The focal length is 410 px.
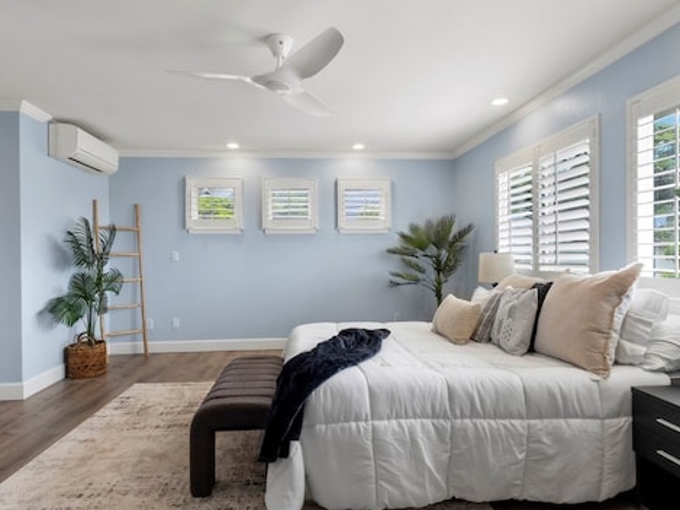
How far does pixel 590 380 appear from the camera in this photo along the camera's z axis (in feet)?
6.43

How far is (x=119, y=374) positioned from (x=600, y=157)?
4.80m

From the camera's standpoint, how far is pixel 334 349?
2.30 meters

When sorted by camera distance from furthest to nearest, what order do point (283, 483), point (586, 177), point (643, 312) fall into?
point (586, 177) → point (643, 312) → point (283, 483)

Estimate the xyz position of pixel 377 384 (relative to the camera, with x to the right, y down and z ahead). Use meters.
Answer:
(0.18, 0.61, 1.92)

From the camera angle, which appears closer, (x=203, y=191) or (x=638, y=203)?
(x=638, y=203)

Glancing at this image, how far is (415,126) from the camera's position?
4.34 m

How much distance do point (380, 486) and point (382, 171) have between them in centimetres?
421

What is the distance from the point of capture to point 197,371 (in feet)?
14.3

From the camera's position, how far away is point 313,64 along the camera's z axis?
227cm

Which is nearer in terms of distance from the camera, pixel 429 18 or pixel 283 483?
pixel 283 483

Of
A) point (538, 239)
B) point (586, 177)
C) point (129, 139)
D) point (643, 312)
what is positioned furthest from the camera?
point (129, 139)

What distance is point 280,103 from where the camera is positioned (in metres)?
3.63

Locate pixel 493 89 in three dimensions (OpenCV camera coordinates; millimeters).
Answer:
(1260, -1363, 3355)

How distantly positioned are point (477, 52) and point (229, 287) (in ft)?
12.8

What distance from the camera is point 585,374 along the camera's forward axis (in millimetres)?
1995

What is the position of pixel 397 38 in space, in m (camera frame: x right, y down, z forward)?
(0.36, -1.36, 2.57)

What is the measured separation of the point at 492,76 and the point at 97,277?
430cm

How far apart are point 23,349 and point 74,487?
2.10m

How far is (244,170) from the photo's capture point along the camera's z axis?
5327 mm

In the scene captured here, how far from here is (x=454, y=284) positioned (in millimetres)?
5323

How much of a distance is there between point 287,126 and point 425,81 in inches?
64.4

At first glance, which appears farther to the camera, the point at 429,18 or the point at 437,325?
the point at 437,325
